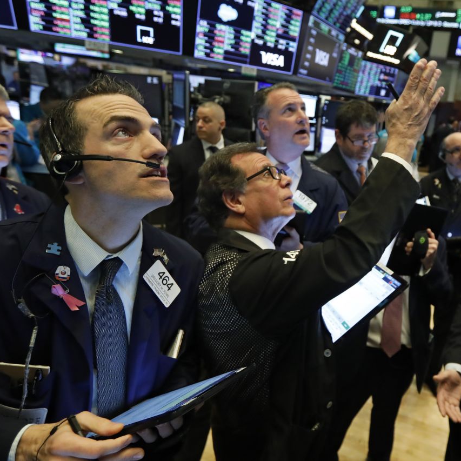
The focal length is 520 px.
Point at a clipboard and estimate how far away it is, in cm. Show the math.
Position in the image: (171, 404)
Endpoints: (89, 438), (247, 368)
Span in the image = √((247 − 89)² + (438 − 368)²) = 173 px
True span ≈ 29.6 cm
Distance = focal length × true span / span in the image = 520 × 29.6 / 173 = 89.0 cm
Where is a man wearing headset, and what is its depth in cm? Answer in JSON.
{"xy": [458, 224], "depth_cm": 249.7}
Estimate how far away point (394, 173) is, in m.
1.017
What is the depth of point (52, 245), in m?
1.002
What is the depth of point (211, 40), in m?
2.922
